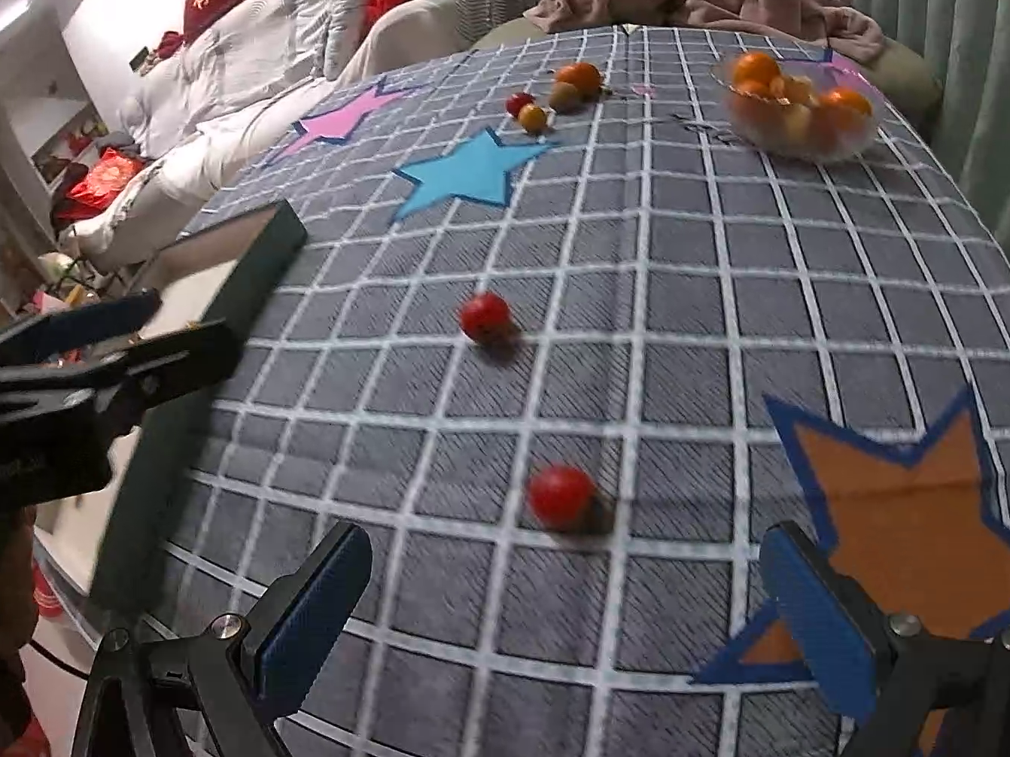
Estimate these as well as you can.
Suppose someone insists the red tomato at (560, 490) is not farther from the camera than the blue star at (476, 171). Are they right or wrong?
Right.
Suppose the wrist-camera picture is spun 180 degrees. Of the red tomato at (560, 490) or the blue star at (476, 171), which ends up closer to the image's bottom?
The blue star.
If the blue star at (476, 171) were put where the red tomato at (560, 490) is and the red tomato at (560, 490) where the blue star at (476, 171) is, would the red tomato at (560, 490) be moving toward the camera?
No.
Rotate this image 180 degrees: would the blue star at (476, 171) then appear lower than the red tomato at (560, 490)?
Yes.
